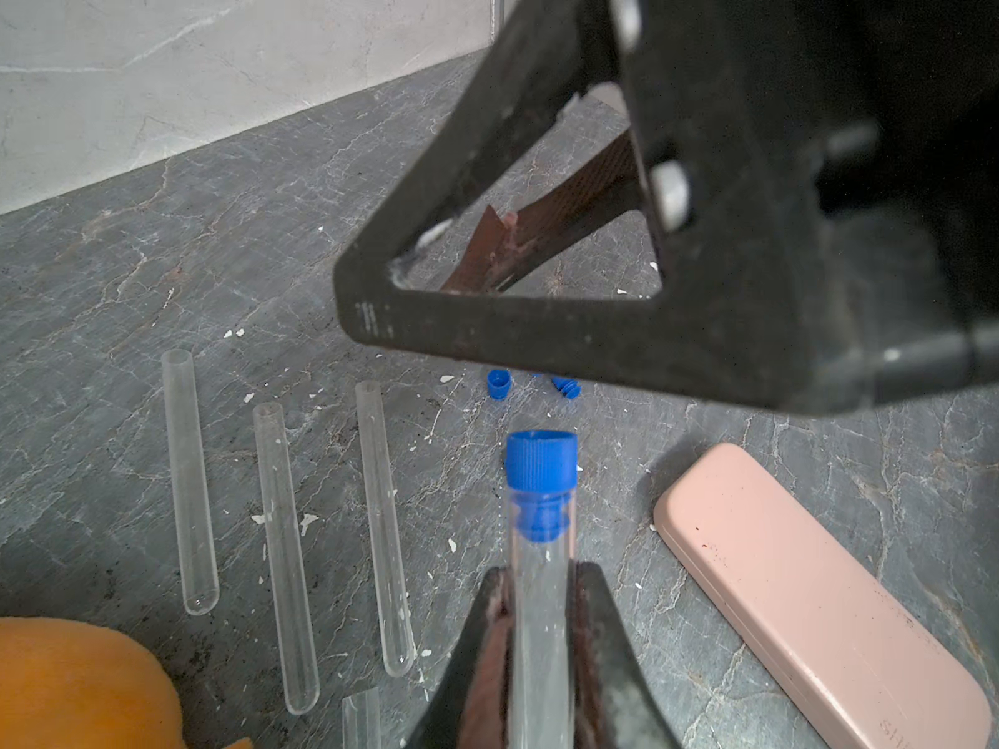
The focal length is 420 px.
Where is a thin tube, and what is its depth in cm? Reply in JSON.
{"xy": [371, 419], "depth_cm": 26.3}
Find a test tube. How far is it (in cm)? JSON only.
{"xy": [292, 615], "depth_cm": 20.9}
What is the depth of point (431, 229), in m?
0.083
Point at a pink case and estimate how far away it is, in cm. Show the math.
Pixel: (875, 682)
Edges: (771, 674), (870, 575)
Size in the image = sqrt((870 - 771)**2 + (674 - 575)**2) = 140 px
Real size ~ 7.2 cm
Depth = focal length * real size / size in the image = 420 * 7.2 / 140 = 21.6 cm
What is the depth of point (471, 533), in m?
0.240
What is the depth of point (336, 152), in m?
0.414
